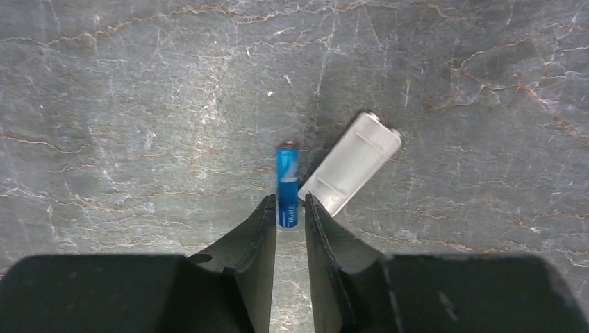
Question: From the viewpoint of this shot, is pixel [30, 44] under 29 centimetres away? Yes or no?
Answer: yes

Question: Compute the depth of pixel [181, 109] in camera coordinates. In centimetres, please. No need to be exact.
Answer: ~15 centimetres

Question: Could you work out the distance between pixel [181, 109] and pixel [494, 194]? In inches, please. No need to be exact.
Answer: ~7 inches

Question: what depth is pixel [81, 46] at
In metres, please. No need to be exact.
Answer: ~0.14 metres

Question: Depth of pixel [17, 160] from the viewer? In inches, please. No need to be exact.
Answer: ~6 inches

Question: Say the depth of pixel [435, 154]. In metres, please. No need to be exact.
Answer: ~0.15 metres

